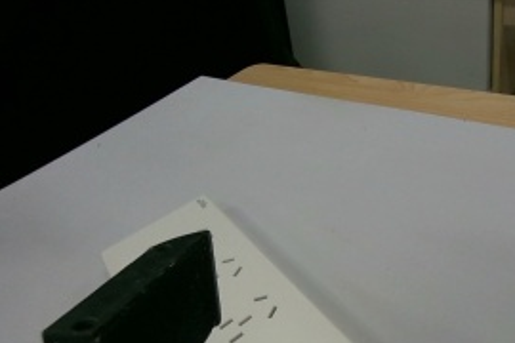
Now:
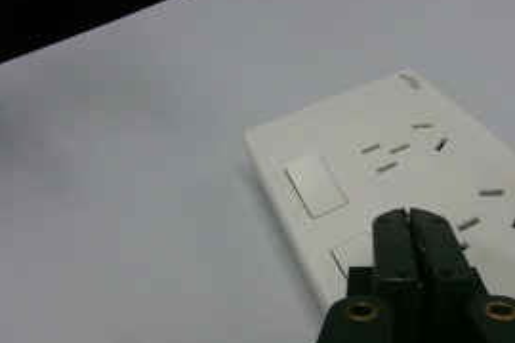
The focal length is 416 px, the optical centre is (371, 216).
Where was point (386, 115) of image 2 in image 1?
[185, 228]
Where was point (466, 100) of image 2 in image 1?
[250, 204]
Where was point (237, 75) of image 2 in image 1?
[108, 212]
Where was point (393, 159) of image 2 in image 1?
hidden
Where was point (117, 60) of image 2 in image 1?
[19, 214]
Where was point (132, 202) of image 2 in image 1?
[34, 311]
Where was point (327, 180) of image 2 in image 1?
hidden
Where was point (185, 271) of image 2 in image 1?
out of view
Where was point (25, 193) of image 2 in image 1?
out of view
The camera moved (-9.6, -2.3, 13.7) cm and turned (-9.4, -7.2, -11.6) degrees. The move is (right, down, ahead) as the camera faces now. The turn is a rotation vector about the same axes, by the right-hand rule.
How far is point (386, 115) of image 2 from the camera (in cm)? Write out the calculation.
Match in image 1: (185, 228)
Lens distortion: small
Without the rotation = (185, 228) rotated by (9.4, 7.2, 11.6) degrees = (250, 129)
Disparity in x = 250 - 386 = -136 px
Pixels from centre = 250 - 371 = -121 px
Depth = (focal length * move right - pixels from centre * move ahead) / disparity = (416 * (-9.6) - (-121) * 13.7) / (-136) = (-3993.6 - (-1657.7)) / (-136) = -2335.9 / (-136) = 17.2 cm
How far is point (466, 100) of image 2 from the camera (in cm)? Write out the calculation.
Match in image 1: (250, 204)
Lens distortion: small
Without the rotation = (250, 204) rotated by (9.4, 7.2, 11.6) degrees = (314, 117)
Disparity in x = 314 - 466 = -152 px
Pixels from centre = 314 - 371 = -57 px
Depth = (focal length * move right - pixels from centre * move ahead) / disparity = (416 * (-9.6) - (-57) * 13.7) / (-152) = (-3993.6 - (-780.9)) / (-152) = -3212.7 / (-152) = 21.1 cm
